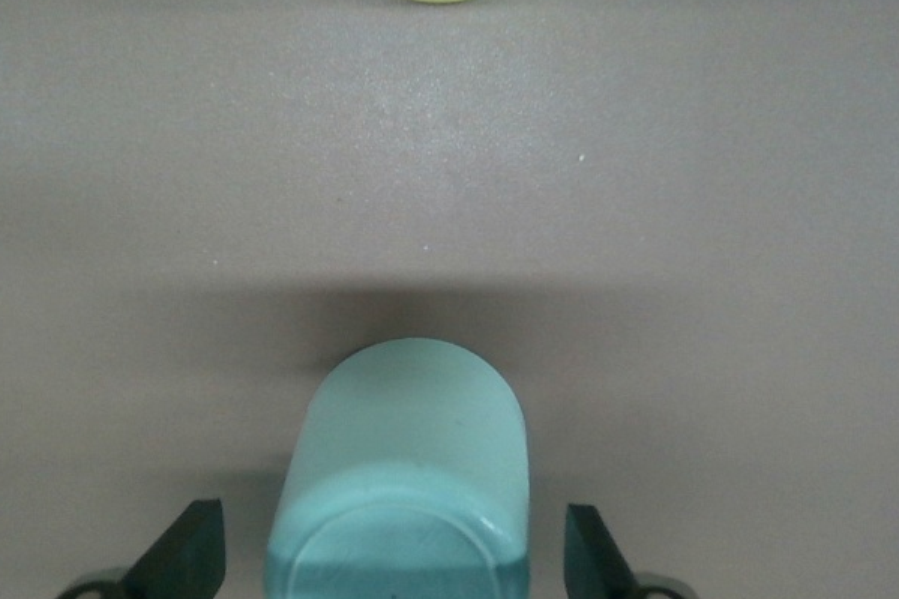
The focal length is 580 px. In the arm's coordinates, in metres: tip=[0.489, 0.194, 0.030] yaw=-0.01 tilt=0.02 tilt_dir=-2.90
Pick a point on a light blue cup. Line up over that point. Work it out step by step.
Light blue cup: at (404, 524)
Going straight down, the gripper lands at: (400, 518)
Offset right in the picture ≈ 0.004 m
Offset up in the picture ≈ 0.022 m
Picture right, in the arm's axes = (cos(yaw), sin(yaw)) = (cos(-0.01), sin(-0.01)) = (1.000, -0.010)
Picture up, in the arm's axes = (-sin(yaw), cos(yaw)) = (0.010, 1.000)
Move = offset right · picture right + offset up · picture up = 0.004 · (1.000, -0.010) + 0.022 · (0.010, 1.000) = (0.004, 0.022) m
New position = tip + move = (0.489, 0.194) + (0.004, 0.022) = (0.493, 0.216) m
Length of the move = √(0.004² + 0.022²) = 0.022 m
Lined up to begin with (within 0.02 m)? 0.022 ≥ 0.02, so no
